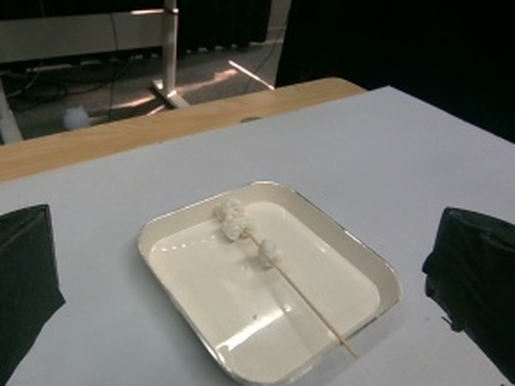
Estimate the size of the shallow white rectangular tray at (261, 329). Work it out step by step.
Actual size ≈ 14.8 cm
Edges: (215, 196), (330, 349)
Size in pixels = √((330 - 215)² + (349 - 196)²) = 191 px
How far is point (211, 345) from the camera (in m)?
0.222
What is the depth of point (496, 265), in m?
0.069
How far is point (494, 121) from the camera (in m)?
0.632
